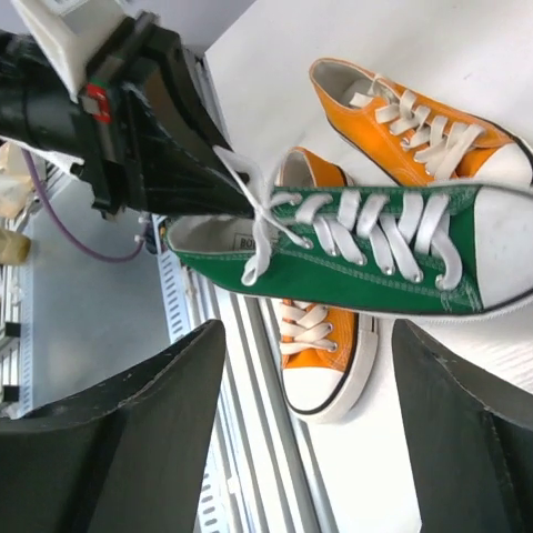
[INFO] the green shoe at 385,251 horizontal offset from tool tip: right 0.04 metres
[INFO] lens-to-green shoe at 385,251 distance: 0.26 metres
